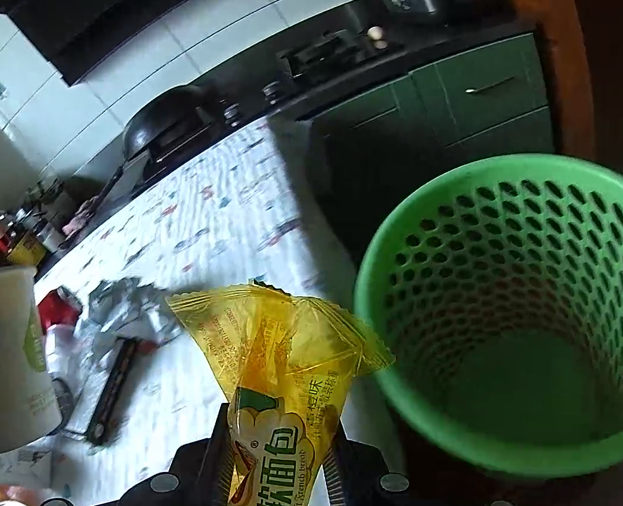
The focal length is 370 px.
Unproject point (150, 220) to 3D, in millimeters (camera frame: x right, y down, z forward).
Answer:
(-258, -61, 557)

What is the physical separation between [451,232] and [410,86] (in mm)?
535

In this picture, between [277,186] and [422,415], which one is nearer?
[422,415]

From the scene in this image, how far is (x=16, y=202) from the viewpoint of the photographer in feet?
3.691

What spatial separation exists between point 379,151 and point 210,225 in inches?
20.18

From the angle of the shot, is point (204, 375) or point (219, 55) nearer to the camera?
point (204, 375)

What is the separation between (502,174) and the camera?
0.308 m

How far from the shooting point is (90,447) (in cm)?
24.5

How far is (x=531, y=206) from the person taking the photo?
31.1 cm

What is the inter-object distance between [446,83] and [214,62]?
2.443ft

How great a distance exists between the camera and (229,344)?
117mm

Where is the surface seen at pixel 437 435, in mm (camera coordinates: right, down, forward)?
(68, 91, 165)

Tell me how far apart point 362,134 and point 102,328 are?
2.184 feet

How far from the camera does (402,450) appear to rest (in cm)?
18.4

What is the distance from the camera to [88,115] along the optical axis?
106.0cm

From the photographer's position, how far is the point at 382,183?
2.824 feet

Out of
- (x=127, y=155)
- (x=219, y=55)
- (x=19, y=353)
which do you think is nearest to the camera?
(x=19, y=353)

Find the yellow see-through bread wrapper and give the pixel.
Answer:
(282, 389)

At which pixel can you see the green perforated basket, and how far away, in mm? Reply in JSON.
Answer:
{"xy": [532, 312], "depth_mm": 377}
